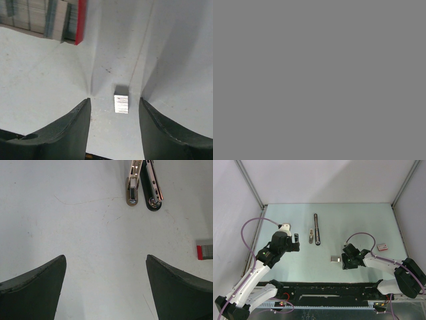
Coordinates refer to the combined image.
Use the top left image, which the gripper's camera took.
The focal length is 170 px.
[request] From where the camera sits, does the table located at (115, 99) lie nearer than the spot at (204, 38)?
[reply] No
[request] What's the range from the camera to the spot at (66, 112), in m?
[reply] Close to 0.176 meters.
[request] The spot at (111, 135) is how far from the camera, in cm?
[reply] About 17.9 centimeters.
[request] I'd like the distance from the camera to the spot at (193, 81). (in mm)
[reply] 128 millimeters from the camera.
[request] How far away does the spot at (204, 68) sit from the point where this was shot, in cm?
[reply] The spot at (204, 68) sits about 12.1 centimeters away.
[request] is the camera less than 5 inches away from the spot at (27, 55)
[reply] No
